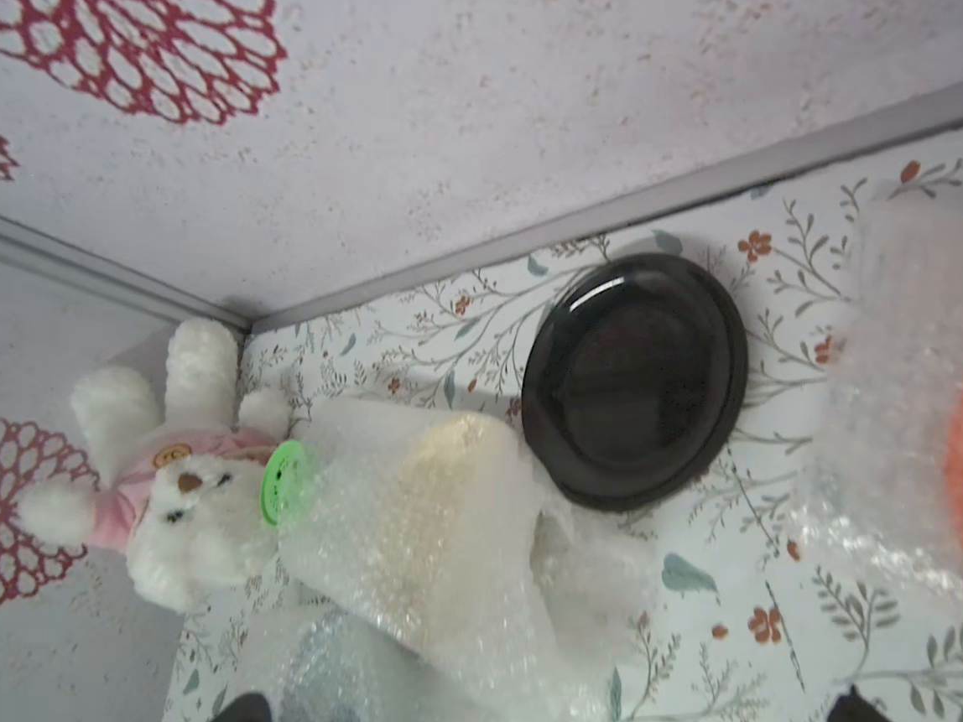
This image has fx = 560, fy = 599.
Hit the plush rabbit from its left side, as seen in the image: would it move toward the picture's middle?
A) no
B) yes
B)

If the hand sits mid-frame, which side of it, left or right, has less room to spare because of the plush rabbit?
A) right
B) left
B)

